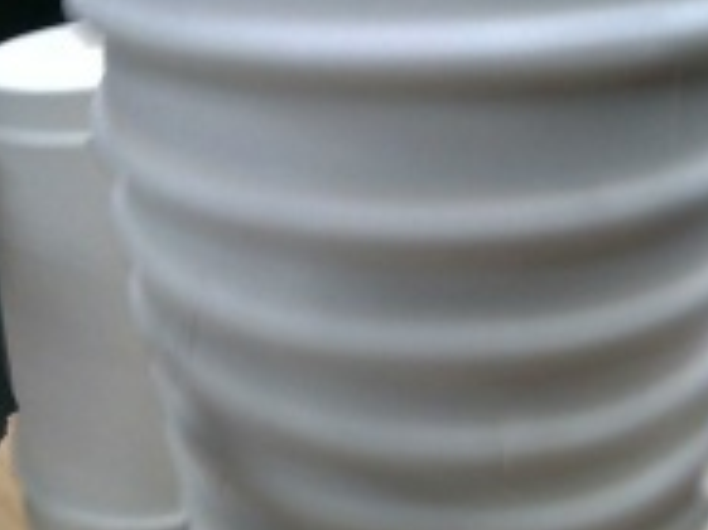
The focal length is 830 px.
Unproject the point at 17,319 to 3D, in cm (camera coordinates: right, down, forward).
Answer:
(-7.9, 1.3, 19.3)

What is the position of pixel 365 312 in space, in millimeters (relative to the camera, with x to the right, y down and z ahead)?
(1, 4, 80)

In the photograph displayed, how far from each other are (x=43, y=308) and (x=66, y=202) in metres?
0.029

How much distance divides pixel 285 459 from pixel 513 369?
0.095 feet

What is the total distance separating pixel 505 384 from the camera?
0.083 meters

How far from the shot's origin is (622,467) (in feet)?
0.305

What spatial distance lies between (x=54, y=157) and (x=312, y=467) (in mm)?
104

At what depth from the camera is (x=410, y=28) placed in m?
0.066

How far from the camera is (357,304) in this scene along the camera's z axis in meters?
0.080

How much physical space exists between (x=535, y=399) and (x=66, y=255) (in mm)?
125

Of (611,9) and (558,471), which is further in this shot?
(558,471)

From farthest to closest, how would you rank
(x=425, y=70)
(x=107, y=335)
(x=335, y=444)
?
(x=107, y=335) > (x=335, y=444) > (x=425, y=70)

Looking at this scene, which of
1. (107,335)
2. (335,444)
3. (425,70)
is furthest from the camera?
(107,335)

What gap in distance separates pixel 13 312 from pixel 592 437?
0.148 m

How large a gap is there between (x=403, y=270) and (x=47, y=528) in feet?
0.590

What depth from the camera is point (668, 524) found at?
10.2 cm

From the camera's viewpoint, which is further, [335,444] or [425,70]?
[335,444]

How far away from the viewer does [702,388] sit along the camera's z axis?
0.094m

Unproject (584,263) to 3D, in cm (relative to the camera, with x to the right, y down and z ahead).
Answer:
(2.1, 0.0, 7.7)

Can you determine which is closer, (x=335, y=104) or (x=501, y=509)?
(x=335, y=104)

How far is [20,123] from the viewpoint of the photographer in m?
0.165

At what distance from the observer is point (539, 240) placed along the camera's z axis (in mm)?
75

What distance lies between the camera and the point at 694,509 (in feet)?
0.343
